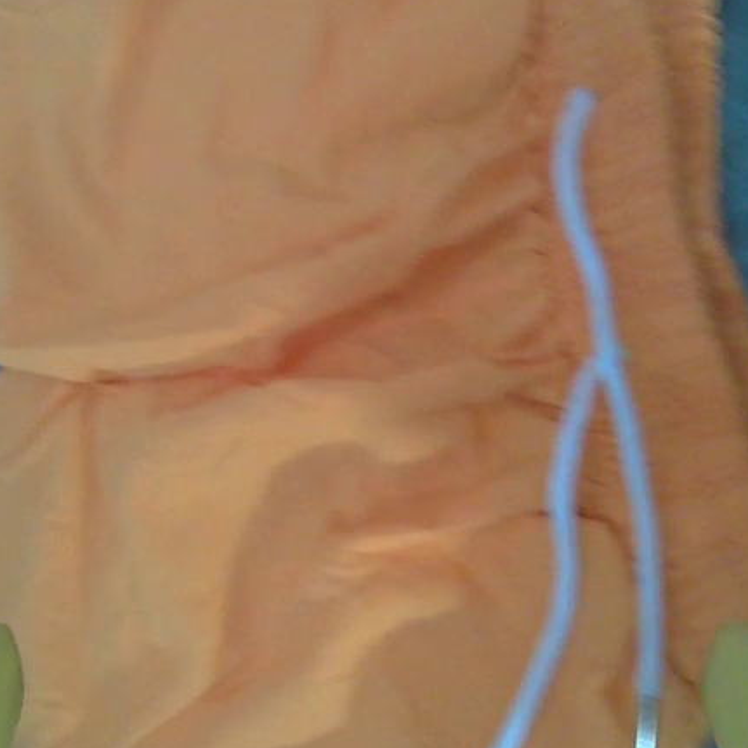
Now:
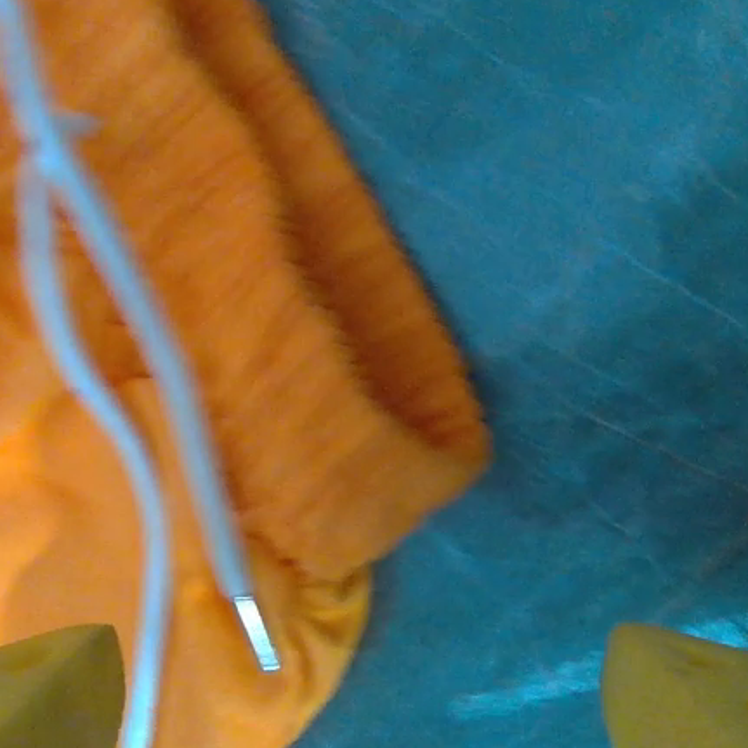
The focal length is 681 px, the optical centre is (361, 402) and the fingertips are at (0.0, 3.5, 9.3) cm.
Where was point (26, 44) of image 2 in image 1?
[606, 293]
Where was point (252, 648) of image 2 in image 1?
[634, 737]
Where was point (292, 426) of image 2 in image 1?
[739, 591]
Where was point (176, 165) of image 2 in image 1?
[678, 391]
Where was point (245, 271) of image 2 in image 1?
[719, 479]
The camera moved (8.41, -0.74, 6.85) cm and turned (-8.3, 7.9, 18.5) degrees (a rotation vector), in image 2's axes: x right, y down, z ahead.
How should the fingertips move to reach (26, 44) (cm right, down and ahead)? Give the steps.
Match in image 1: (606, 293)
Lens distortion: small
Corrected for the turn = (606, 293) rotated by (8.3, -7.9, -18.5) degrees = (451, 137)
Disparity in x = 451 - 26 = 425 px
Pixels from centre = 451 - 361 = 90 px
Depth = (focal length · move right - pixels from centre · move ahead) / disparity = (681 · 8.41 - 90 · 6.85) / 425 = (5727.21 - 616.5) / 425 = 5110.71 / 425 = 12.0 cm
Right of the camera = (x - centre x) · depth / focal length = (26 - 361) · 12.0 / 681 = -5.9 cm
Down from the camera = (y - centre y) · depth / focal length = (44 - 402) · 12.0 / 681 = -6.3 cm
From the fingertips = (right, down, depth) - fingertips = (-5.9, -6.3, 12.0) - (0.0, 3.5, 9.3) = (-5.9, -9.8, 2.7) cm
Is that point where the fingertips would close? no
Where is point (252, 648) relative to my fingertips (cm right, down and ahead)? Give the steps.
Match in image 1: (634, 737)
Lens distortion: small
Corrected for the turn = (634, 737) rotated by (8.3, -7.9, -18.5) degrees = (588, 532)
Disparity in x = 588 - 252 = 336 px
Pixels from centre = 588 - 361 = 227 px
Depth = (focal length · move right - pixels from centre · move ahead) / disparity = (681 · 8.41 - 227 · 6.85) / 336 = (5727.21 - 1554.95) / 336 = 4172.26 / 336 = 12.4 cm
Right of the camera = (x - centre x) · depth / focal length = (252 - 361) · 12.4 / 681 = -2.0 cm
Down from the camera = (y - centre y) · depth / focal length = (648 - 402) · 12.4 / 681 = 4.5 cm
From the fingertips = (right, down, depth) - fingertips = (-2.0, 4.5, 12.4) - (0.0, 3.5, 9.3) = (-2.0, 1.0, 3.1) cm
Is that point where the fingertips would close? no
